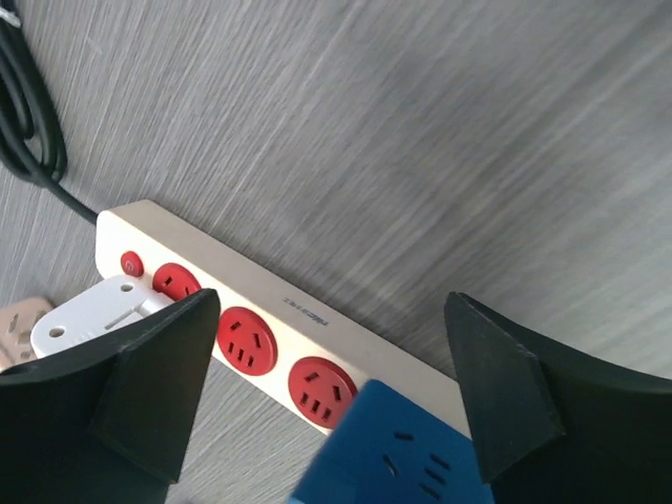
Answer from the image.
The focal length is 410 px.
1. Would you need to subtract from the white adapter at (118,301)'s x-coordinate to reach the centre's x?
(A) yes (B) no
(B)
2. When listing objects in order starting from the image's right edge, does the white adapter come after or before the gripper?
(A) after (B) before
(A)
